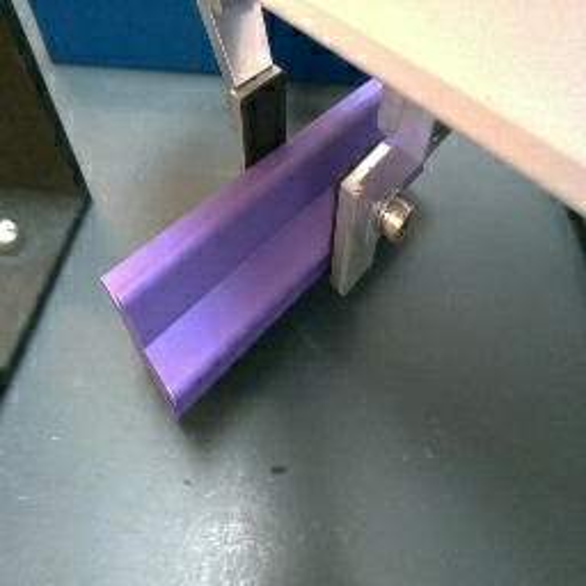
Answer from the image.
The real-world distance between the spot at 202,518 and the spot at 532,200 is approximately 201 millimetres.
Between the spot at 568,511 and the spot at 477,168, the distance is 137 millimetres.
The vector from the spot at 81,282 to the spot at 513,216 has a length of 216 millimetres.
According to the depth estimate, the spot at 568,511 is 123 millimetres from the camera.
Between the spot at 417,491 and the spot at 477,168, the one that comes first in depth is the spot at 417,491.
